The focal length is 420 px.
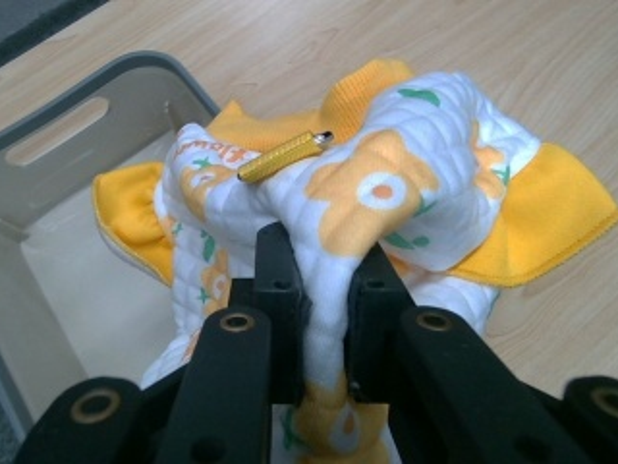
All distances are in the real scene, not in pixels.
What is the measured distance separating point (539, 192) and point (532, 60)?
32.3 cm

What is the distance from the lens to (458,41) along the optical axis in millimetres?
402

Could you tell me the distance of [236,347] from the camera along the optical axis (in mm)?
65

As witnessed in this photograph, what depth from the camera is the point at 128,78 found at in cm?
29.2

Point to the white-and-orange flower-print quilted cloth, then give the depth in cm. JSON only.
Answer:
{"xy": [371, 194], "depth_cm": 8.6}

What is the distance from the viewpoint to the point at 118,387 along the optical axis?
58 millimetres

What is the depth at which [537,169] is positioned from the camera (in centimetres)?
13.9

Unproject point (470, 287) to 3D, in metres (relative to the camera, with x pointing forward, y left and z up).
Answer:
(0.116, -0.042, -0.015)

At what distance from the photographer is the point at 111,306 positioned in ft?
1.012

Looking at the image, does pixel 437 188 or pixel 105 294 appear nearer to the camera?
pixel 437 188

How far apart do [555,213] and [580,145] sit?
286 millimetres

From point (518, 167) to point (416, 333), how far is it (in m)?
0.094

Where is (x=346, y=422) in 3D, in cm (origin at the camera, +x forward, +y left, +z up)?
(8.7, -0.7, -3.9)

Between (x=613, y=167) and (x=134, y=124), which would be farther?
(x=613, y=167)

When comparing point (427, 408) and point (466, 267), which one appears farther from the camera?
point (466, 267)

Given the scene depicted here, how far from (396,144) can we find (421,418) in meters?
0.056

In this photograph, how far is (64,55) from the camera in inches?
15.43

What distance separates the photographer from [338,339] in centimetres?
8.5
